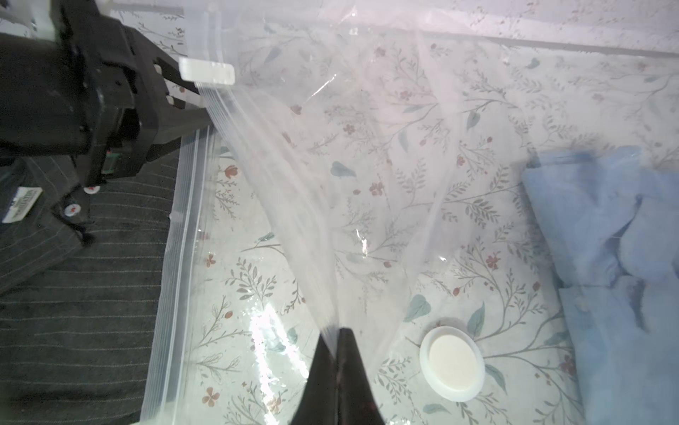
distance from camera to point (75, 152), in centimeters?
Roughly 14.2 cm from the viewpoint.

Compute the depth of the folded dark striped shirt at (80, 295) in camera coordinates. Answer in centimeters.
The camera is 20.1 cm from the folded dark striped shirt at (80, 295).

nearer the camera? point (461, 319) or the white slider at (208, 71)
The nearer one is the white slider at (208, 71).

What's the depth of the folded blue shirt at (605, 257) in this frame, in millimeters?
248 mm.

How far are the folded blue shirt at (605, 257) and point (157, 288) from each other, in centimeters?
Around 45.0 cm, point to point.

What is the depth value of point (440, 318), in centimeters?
Somewhere near 23.9 cm.

